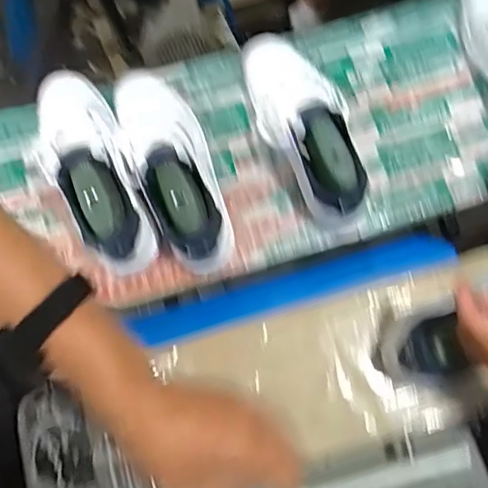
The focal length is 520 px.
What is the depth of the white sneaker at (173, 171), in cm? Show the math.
Edges: (144, 72), (204, 273)
Actual span across the view ≈ 26.5 cm
Span in pixels = sqrt((204 - 144)^2 + (273 - 72)^2) = 210 px
Distance = focal length * actual span / span in pixels = 520 * 26.5 / 210 = 65.6 cm
